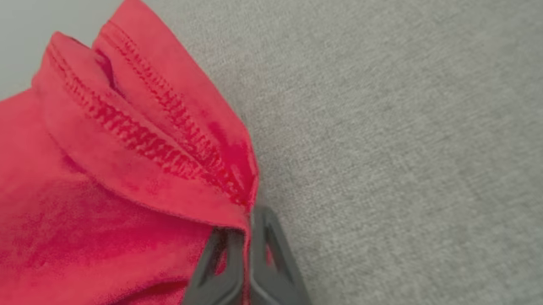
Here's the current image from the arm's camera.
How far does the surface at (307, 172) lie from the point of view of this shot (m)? around 0.124m
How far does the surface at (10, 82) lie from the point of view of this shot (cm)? around 62.5cm
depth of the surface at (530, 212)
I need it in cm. around 9.4cm
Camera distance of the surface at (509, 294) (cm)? around 8.5cm
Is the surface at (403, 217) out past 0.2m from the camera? no
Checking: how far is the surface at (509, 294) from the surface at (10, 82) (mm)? around 718mm
